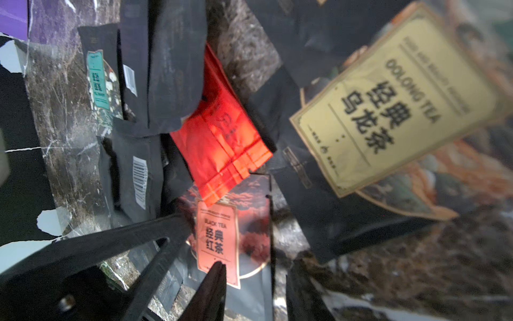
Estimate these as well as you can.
to reach the salmon sachet at (216,236) do the jaws go right? Return a boolean.
false
What advance is still needed to bring the fingertips level with the salmon sachet at (216,236)? Reply in plain English.
The salmon sachet at (216,236) is 2.8 centimeters ahead.
